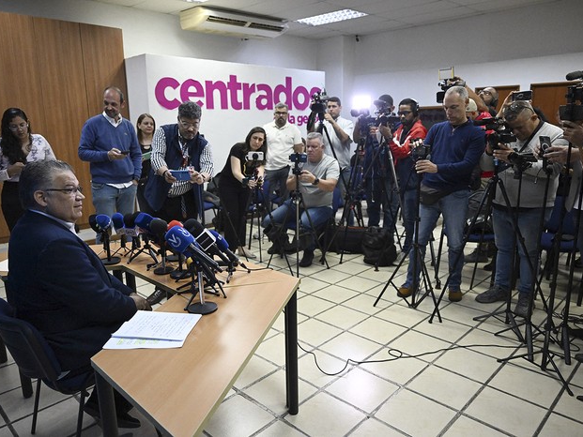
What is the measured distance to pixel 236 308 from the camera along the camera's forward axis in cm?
179

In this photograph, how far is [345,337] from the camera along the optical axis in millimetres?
2882

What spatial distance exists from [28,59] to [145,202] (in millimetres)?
2440

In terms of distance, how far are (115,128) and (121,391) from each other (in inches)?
110

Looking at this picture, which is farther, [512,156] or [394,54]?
[394,54]

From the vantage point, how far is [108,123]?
3463 millimetres

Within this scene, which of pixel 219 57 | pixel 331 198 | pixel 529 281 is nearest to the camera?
pixel 529 281

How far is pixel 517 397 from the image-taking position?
7.27ft

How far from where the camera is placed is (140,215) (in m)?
2.45

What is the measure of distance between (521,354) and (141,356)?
2.33m

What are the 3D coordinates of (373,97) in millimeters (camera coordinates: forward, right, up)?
(8279, 1610, 2381)

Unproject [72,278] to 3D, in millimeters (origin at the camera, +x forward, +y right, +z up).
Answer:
(1505, -792, -216)

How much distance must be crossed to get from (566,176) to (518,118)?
0.71 meters

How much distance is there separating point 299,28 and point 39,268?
22.6ft

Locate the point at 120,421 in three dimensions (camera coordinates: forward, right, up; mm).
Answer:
(1927, -792, -941)

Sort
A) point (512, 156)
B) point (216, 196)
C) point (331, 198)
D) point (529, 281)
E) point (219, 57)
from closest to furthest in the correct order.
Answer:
1. point (512, 156)
2. point (529, 281)
3. point (331, 198)
4. point (216, 196)
5. point (219, 57)

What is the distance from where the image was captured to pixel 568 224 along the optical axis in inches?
137

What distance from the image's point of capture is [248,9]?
5.95 metres

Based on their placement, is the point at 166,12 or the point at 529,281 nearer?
the point at 529,281

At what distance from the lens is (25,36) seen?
4.51 meters

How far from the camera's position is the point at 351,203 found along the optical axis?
184 inches

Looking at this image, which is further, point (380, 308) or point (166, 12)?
point (166, 12)

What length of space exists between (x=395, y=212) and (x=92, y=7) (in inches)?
177
